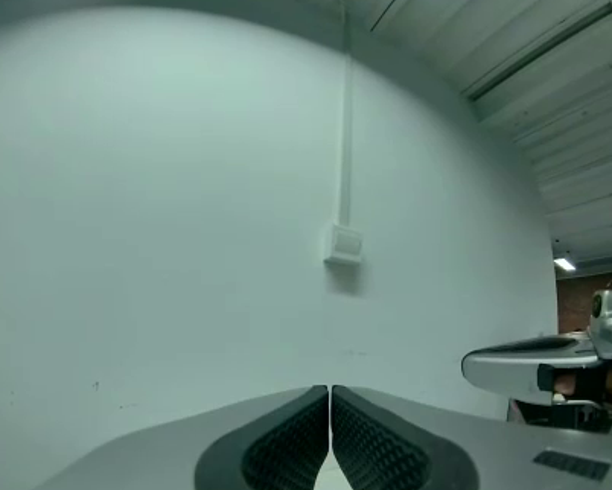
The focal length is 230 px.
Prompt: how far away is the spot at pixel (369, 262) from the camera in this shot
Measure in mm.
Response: Its depth is about 598mm.

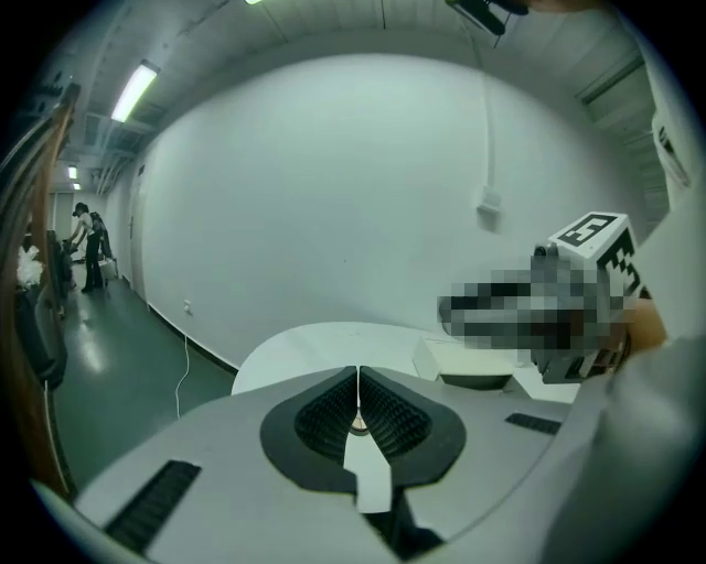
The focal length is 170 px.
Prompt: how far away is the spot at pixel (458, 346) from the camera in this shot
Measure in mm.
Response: Its depth is about 415mm.

